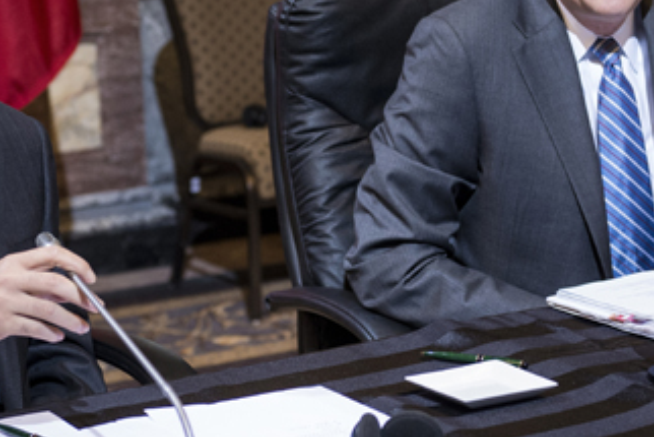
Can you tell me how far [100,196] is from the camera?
498 cm

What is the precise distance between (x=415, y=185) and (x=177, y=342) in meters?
2.15

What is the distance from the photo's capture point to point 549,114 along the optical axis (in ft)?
7.04

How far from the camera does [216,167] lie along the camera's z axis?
201 inches

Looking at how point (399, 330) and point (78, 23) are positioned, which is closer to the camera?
point (399, 330)

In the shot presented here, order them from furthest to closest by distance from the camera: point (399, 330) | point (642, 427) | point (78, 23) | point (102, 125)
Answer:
point (102, 125) > point (78, 23) > point (399, 330) > point (642, 427)

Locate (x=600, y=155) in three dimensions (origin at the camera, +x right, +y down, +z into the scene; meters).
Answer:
(0.43, -0.10, 2.18)

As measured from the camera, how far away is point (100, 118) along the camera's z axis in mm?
4920

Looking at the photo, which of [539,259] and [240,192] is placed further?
[240,192]

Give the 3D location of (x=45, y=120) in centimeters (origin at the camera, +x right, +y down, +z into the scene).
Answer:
(-100, -35, 479)

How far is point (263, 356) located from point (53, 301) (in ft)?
8.38

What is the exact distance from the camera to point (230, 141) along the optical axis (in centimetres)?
454

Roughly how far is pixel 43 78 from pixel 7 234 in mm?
1859

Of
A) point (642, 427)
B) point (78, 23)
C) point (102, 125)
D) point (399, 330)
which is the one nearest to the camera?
point (642, 427)

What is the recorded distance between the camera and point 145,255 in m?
5.08

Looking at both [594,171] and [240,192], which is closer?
[594,171]

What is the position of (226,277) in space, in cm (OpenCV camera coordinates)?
(-36, 21, 489)

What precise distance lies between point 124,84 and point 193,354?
136 cm

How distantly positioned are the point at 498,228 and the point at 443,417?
0.77 meters

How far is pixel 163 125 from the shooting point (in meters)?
5.19

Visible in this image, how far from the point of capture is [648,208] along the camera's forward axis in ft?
7.18

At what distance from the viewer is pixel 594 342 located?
5.50 feet

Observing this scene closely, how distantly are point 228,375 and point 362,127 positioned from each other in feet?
2.81
